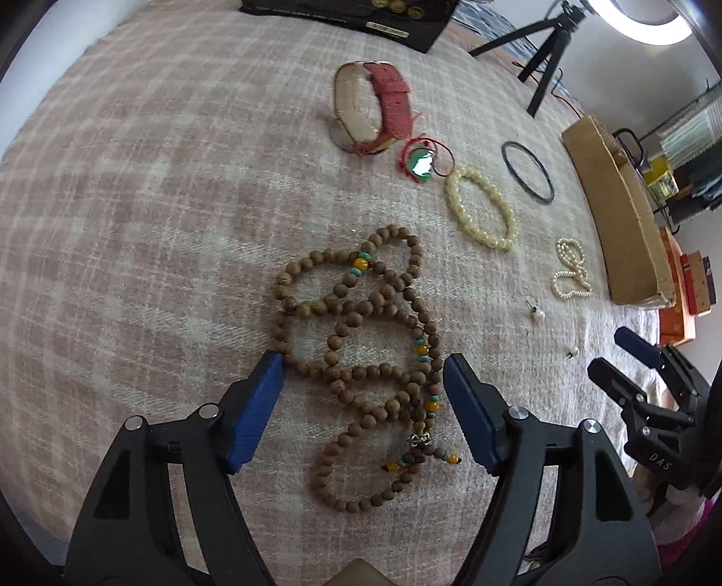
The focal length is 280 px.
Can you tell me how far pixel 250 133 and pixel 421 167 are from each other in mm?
107

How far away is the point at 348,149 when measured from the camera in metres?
0.152

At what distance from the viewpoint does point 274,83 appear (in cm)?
15.1

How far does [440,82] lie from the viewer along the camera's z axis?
0.213 m

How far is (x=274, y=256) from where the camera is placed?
0.404 feet

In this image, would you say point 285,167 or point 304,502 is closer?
point 304,502

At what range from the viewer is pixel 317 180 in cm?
14.0

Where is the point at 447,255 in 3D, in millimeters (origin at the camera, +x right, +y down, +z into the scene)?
(49, -17, 154)

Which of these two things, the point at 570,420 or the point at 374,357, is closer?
the point at 374,357

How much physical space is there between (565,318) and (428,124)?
186mm

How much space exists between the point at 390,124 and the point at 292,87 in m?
0.092

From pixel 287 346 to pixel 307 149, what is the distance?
0.108 m

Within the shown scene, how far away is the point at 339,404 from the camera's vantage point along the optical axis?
0.116m

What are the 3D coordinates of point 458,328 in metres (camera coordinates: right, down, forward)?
(0.052, 0.024, 0.143)

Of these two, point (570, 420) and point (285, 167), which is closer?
point (285, 167)

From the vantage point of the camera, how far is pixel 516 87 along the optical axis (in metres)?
0.294

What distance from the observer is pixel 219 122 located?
13.1 cm

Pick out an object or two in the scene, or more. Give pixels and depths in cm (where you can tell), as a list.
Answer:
- pink plaid blanket [136, 203]: 10.5 cm
- black bangle [527, 171]
- red leather watch strap [370, 108]: 16.9 cm
- cream bead bracelet [481, 208]
